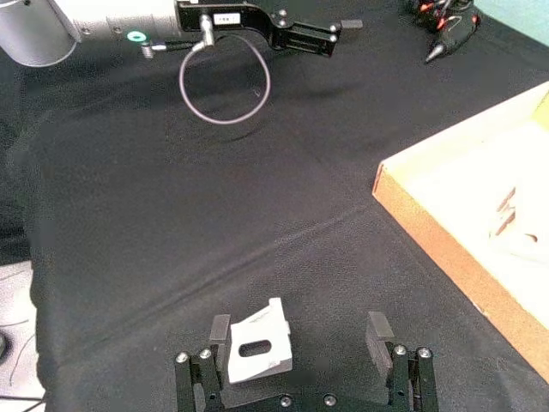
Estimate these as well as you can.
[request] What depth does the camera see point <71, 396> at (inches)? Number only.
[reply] 8.3
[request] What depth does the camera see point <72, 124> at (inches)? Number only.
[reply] 14.2
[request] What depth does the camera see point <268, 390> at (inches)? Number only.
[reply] 8.2
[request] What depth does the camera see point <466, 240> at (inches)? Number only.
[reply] 10.3
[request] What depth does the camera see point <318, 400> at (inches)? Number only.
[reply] 4.5
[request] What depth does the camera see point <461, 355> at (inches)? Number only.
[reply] 8.5
